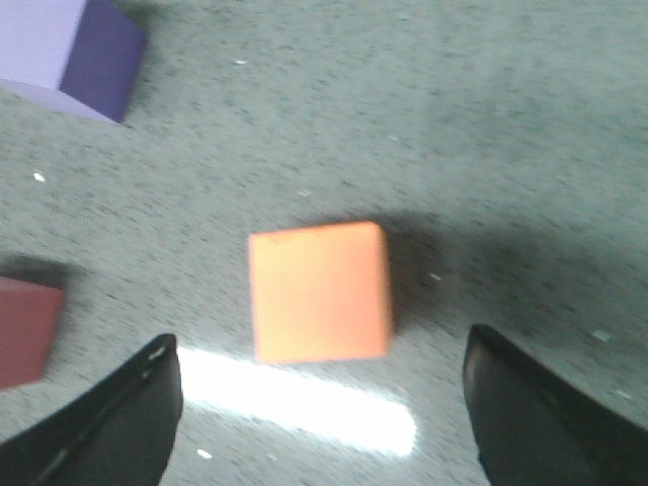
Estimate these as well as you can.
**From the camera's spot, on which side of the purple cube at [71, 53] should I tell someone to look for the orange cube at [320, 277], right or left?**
Right

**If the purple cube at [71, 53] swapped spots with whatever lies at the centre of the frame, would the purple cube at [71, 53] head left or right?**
Right

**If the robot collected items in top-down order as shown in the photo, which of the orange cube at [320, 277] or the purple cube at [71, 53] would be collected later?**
The orange cube

